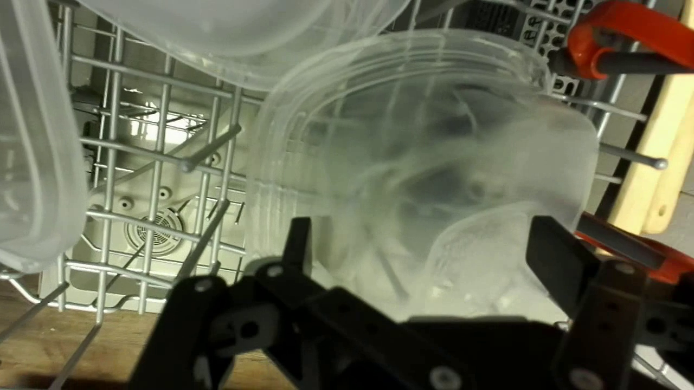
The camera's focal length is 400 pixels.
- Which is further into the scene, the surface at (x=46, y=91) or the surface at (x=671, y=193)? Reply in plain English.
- The surface at (x=671, y=193) is further away.
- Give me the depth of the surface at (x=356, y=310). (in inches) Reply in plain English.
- The camera is 3.6 inches from the surface at (x=356, y=310).
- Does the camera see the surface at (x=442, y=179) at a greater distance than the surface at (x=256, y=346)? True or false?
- true
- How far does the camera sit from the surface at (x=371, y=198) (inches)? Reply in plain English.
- Maybe 6.5 inches.
